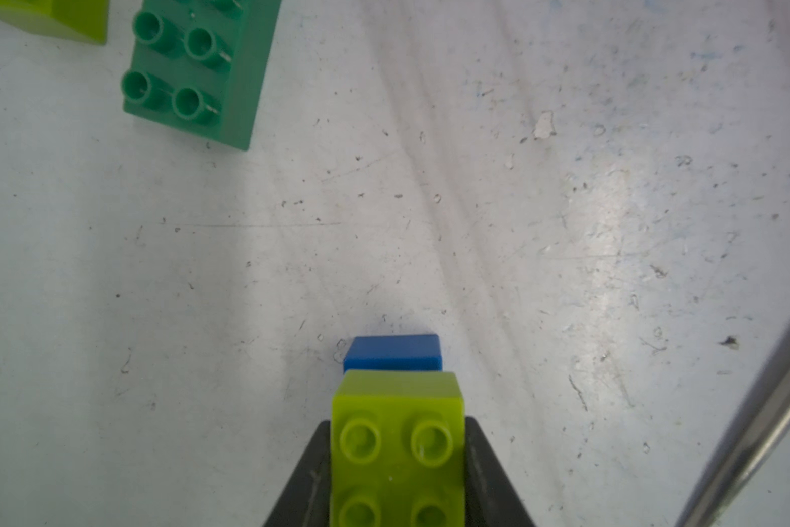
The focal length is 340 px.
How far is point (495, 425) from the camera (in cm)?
12.0
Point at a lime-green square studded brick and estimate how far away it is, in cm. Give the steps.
Pixel: (396, 412)
Edge pixels: (331, 455), (464, 456)
Size in the image = sqrt((464 - 331)^2 + (456 - 455)^2) = 133 px
True size ≈ 2.9 cm
Distance from the camera = focal length * true size / size in the image = 340 * 2.9 / 133 = 7.4 cm
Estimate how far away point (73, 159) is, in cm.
11.6
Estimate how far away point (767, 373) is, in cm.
11.6
